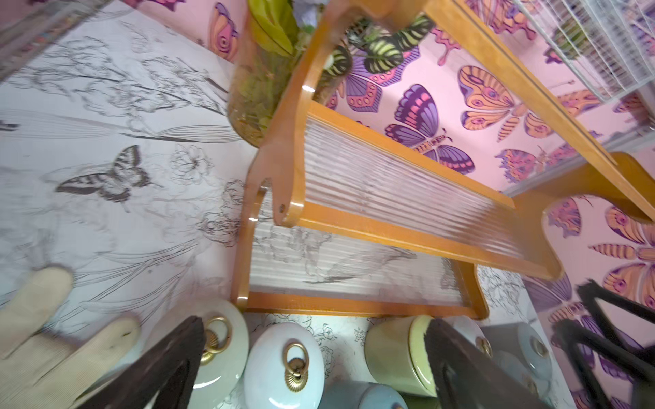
Seen from the wrist camera, the cream glove-like cloth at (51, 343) is offset from the fingertips by 21 centimeters to the left.
For a straight-on approach to the white canister, shift the end effector 3 centimeters to the left and 11 centimeters down.
The forward distance from the fingertips along the approach axis to the cream glove-like cloth is 5 centimeters.
